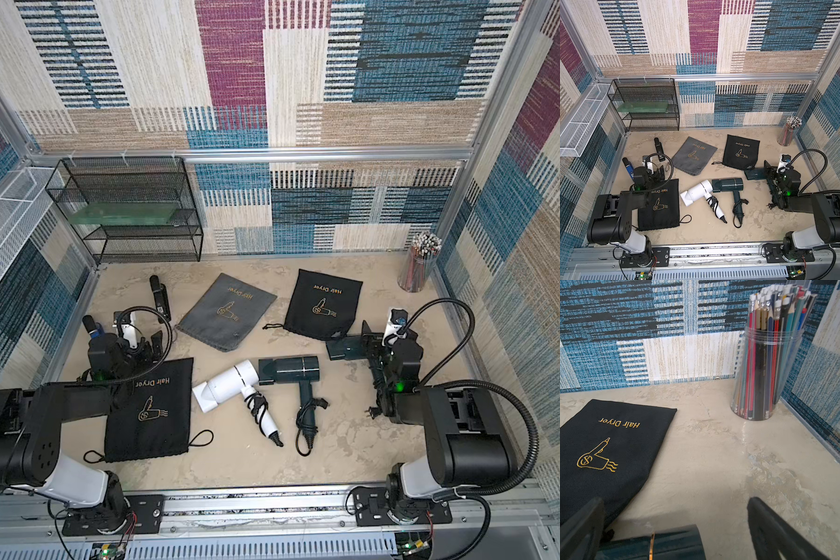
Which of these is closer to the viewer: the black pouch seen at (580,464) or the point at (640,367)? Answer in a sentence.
Between the point at (640,367) and the black pouch seen at (580,464), the nearer to the camera turns out to be the black pouch seen at (580,464).
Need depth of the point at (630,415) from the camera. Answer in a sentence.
The camera sees the point at (630,415) at a depth of 32.6 cm.
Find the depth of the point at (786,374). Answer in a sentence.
From the lens, the point at (786,374) is about 28.9 cm away.
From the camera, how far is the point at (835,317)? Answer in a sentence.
From where the picture was taken, the point at (835,317) is about 32.3 cm away.
